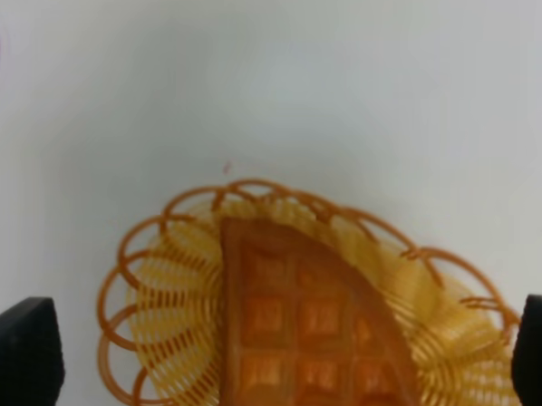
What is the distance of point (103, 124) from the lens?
0.985 ft

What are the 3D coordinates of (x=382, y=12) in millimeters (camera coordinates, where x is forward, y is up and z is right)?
(284, 99, 58)

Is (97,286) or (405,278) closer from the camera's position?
(405,278)

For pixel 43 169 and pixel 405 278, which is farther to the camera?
pixel 43 169

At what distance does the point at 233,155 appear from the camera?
0.933 ft

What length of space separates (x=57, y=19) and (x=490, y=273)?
0.270 m

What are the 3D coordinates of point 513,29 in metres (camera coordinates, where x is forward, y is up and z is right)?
(0.272, 0.086, 0.120)

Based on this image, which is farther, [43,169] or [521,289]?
[43,169]

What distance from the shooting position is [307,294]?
0.221 meters

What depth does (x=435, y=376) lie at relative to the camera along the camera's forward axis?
0.233 m

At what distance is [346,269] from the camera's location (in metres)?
0.231

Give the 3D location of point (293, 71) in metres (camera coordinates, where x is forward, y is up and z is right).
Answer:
(0.287, 0.069, 0.012)

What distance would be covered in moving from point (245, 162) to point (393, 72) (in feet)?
0.290

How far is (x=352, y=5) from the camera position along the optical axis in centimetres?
28.7

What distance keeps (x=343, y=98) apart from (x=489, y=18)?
82 millimetres

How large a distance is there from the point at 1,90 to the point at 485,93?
0.263 metres

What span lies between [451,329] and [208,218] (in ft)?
0.403

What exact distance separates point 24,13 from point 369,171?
220mm

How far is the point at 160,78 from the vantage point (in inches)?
11.75

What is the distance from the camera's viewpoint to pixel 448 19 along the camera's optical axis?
0.911 feet

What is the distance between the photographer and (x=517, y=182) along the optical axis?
26.1 centimetres
